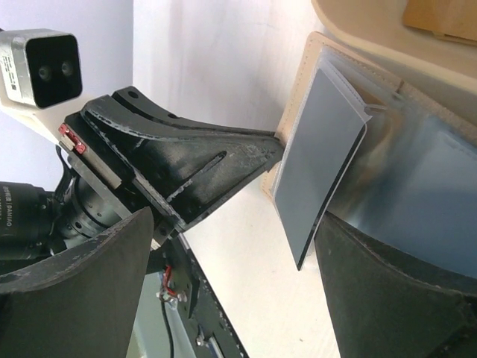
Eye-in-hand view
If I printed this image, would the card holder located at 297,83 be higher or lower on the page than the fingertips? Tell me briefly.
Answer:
The card holder located at 297,83 is higher in the image.
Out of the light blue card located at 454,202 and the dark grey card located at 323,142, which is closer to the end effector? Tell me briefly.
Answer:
Nearer: the dark grey card
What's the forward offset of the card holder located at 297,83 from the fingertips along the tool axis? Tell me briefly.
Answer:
Looks like 7.2 centimeters.
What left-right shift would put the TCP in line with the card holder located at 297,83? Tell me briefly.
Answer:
3.6 centimeters right, roughly.
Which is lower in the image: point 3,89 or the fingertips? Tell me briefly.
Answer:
In the image, the fingertips appear lower than point 3,89.
